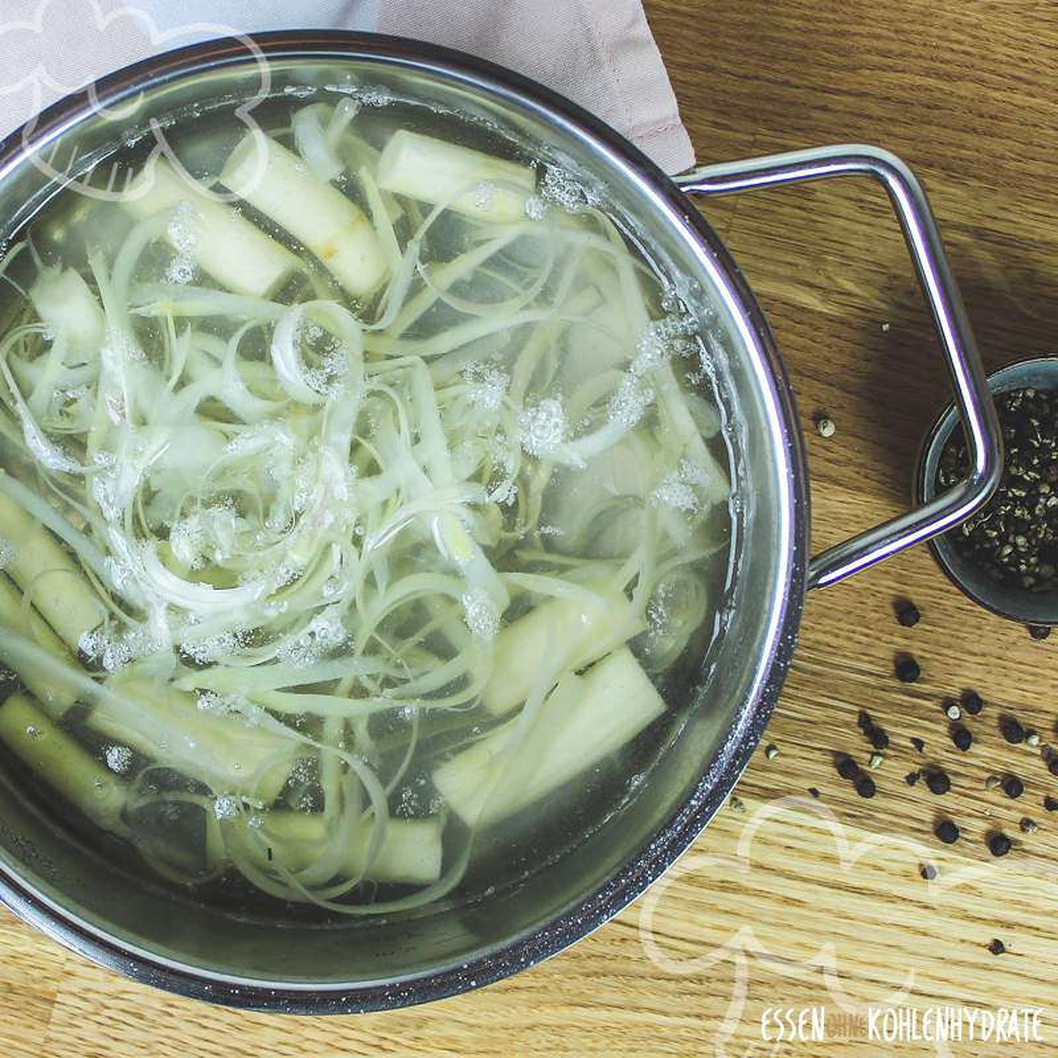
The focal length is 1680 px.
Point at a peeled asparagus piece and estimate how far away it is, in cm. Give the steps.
Location: (550, 742)
Edge pixels: (450, 806), (648, 679)
Span in pixels = √((648 − 450)² + (806 − 679)²) = 235 px
Real span ≈ 5.6 cm
Distance from the camera = focal length × real span ÷ span in pixels = 1680 × 5.6 ÷ 235 = 40.0 cm
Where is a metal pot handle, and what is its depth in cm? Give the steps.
Location: (942, 319)
Edge pixels: (835, 148), (950, 525)
Span in pixels = √((950 − 835)² + (525 − 148)²) = 394 px
Real span ≈ 8.8 cm
Distance from the camera = focal length × real span ÷ span in pixels = 1680 × 8.8 ÷ 394 = 37.5 cm
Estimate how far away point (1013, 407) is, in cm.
44.4
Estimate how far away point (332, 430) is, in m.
0.386
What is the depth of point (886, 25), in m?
0.443
